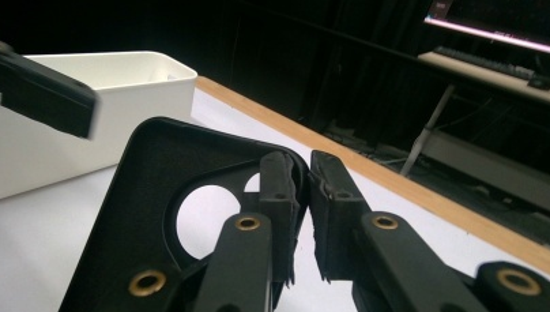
The monitor and the surface at (56, 172): which of them is farther from the lens? Tell me briefly. The monitor is further.
How far is the surface at (296, 136) from where the picture was taken? (in m) Tell me briefly. Approximately 0.512 m.
Which is at a greater distance from the camera, the surface at (449, 25) or the surface at (341, 271)? Tell me briefly. The surface at (449, 25) is deeper.
